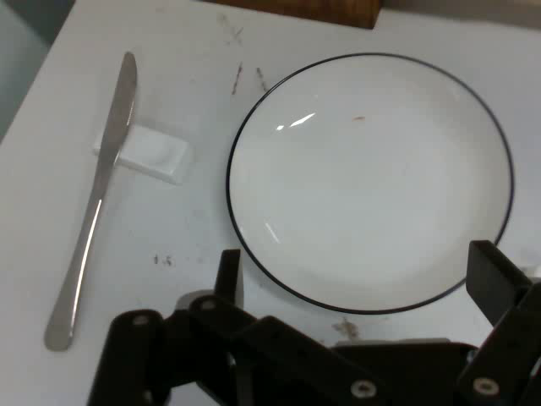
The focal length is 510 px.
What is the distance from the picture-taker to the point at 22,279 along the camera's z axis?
0.39 m

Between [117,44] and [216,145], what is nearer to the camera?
[216,145]

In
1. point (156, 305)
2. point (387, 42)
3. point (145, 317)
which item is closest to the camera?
point (145, 317)

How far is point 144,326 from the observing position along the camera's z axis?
0.12 meters

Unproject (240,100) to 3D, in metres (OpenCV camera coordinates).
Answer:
(-0.024, -0.082, 0.409)

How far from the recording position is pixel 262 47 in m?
0.42

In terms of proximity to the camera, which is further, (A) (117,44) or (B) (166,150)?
(A) (117,44)

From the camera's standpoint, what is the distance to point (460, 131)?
354 millimetres

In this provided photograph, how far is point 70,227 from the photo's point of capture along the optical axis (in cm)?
39.7

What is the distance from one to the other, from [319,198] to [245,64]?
0.452 ft

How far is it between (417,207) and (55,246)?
0.885 feet

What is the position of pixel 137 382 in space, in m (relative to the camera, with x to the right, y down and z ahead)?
(-0.027, 0.036, 0.104)

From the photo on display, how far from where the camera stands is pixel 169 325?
136 mm

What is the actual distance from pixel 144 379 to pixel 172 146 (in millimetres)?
300

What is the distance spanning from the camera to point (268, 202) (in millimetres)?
357

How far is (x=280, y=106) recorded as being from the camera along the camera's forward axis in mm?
367

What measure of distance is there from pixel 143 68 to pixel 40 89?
0.10m

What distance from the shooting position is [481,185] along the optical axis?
1.118 feet

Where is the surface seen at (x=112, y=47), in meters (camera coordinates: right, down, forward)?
(-0.140, -0.137, 0.455)

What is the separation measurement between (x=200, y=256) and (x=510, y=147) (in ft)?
0.76

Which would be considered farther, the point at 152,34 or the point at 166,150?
the point at 152,34

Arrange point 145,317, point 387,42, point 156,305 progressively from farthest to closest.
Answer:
point 387,42
point 156,305
point 145,317

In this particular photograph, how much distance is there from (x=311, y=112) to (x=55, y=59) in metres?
0.25
